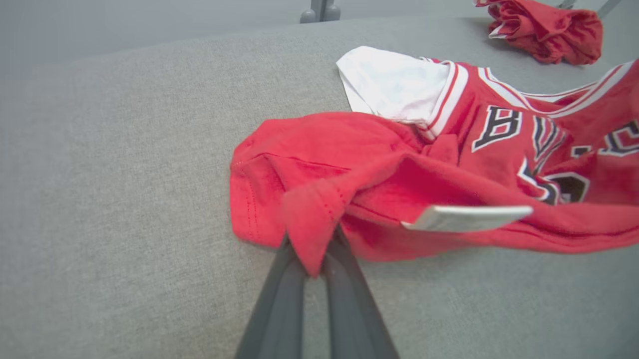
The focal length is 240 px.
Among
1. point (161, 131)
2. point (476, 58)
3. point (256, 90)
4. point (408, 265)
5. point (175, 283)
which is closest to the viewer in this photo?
point (175, 283)

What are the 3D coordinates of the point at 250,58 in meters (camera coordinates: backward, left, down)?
(-0.281, 0.078, -0.152)

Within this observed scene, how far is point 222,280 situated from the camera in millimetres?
164

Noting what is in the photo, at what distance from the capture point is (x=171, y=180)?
7.64 inches

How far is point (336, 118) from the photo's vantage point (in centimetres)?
19.9

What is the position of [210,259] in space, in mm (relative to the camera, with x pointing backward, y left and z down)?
(-169, 75, 49)

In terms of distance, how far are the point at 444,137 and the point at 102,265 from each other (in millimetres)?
271

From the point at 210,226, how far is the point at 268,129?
8.9 centimetres

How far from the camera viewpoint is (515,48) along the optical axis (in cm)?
35.3

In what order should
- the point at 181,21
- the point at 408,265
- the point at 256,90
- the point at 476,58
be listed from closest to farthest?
the point at 408,265 < the point at 256,90 < the point at 476,58 < the point at 181,21

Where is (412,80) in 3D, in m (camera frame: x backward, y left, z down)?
(-0.235, -0.091, -0.106)

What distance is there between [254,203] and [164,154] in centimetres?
9.4

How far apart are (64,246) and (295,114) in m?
0.206

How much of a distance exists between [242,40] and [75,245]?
0.274 m

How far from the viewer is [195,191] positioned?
0.191 meters

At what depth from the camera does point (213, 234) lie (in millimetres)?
177

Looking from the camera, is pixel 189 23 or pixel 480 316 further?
pixel 189 23

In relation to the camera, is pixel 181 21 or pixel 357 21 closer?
pixel 357 21

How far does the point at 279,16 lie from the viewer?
1.879 feet

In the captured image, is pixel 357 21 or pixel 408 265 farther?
pixel 357 21

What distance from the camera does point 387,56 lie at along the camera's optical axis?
0.837ft

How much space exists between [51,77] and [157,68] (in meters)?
0.114

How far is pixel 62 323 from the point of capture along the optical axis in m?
0.143
